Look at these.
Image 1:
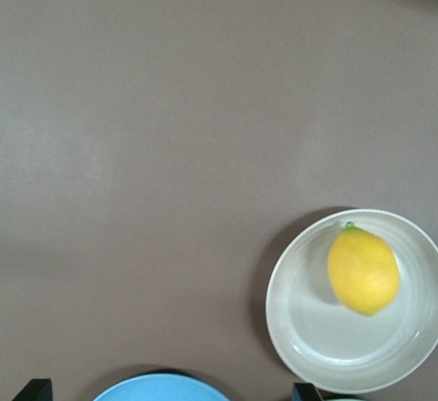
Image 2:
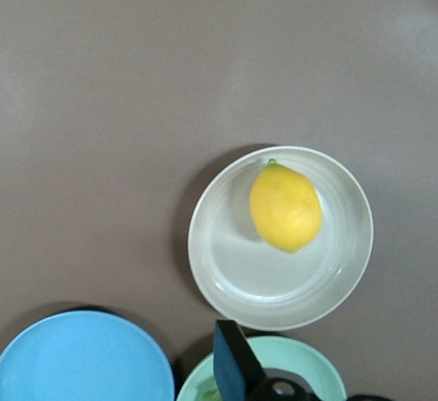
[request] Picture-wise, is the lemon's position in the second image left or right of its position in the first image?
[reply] Left
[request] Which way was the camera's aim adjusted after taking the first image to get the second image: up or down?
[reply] Down
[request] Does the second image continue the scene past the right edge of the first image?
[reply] Yes
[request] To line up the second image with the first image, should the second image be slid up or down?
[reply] Down
